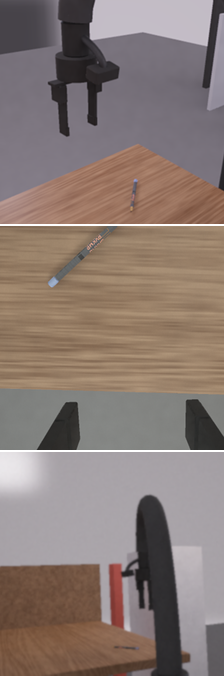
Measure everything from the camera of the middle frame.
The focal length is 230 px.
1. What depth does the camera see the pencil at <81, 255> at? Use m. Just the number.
0.234
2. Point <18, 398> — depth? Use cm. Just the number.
122.8
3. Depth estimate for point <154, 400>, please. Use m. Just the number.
1.171
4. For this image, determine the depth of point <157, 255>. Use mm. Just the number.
235
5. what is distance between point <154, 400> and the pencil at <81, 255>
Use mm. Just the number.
1055
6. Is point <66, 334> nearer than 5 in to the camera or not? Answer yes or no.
no
